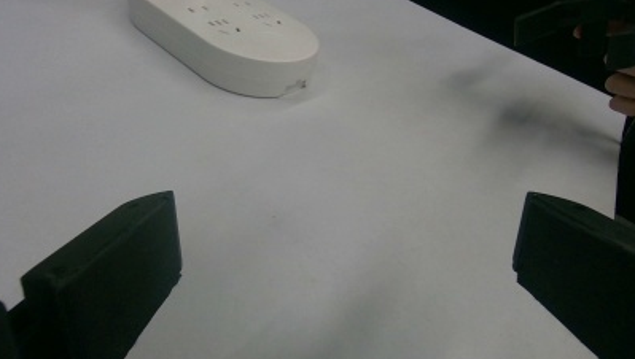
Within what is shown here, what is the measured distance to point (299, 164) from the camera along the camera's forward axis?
21.5 centimetres

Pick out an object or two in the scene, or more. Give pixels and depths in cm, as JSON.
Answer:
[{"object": "power strip", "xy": [225, 37], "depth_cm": 24.3}]

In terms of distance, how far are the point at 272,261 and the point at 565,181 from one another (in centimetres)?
26.2

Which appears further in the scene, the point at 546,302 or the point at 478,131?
the point at 478,131

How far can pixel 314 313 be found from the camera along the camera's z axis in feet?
0.491

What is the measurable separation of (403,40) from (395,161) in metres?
0.246

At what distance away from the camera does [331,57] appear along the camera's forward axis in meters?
0.337

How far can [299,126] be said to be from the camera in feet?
0.801

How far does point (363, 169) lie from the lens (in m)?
0.229

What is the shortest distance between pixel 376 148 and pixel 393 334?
0.133m

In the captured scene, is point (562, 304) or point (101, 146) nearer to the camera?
point (562, 304)

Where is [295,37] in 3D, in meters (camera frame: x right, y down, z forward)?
(-0.018, -0.113, 0.271)

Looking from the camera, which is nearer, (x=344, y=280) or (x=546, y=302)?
(x=546, y=302)

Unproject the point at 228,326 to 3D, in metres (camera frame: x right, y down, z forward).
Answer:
(-0.036, 0.059, 0.136)

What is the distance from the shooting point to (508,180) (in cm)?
26.6

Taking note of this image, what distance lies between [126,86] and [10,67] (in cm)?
6.6

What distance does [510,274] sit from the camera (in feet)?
0.648

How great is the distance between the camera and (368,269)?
0.174m
